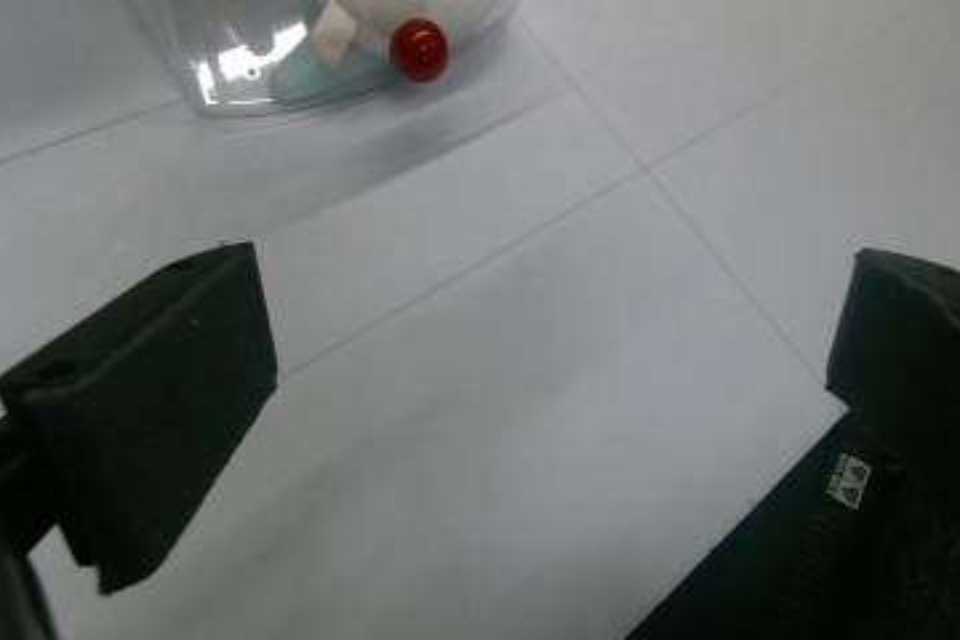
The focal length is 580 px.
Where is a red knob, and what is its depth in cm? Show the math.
Pixel: (420, 46)
Edges: (390, 50), (449, 50)
Apparent size = 449 - 390 = 59 px
True size ≈ 1.6 cm
Depth = focal length * true size / apparent size = 580 * 1.6 / 59 = 15.7 cm
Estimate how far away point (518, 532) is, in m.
0.152
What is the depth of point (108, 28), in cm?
17.8
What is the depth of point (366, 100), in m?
0.191
